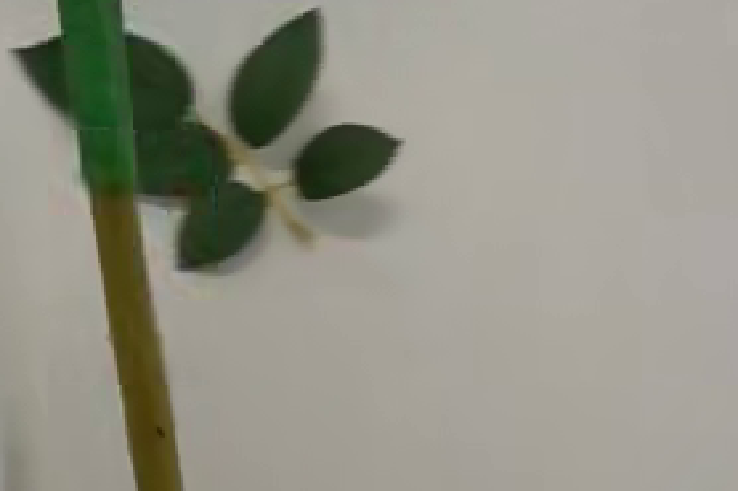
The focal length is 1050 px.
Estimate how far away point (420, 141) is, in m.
0.45
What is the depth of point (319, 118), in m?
0.44
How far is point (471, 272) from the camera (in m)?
0.43
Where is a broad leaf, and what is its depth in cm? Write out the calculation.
Position in the image: (272, 86)
Edges: (235, 124), (319, 39)
Size in pixels = √((319 − 235)² + (124 − 39)²) = 120 px
Real size ≈ 4.8 cm
Depth = focal length × real size ÷ size in pixels = 1050 × 4.8 ÷ 120 = 42.0 cm
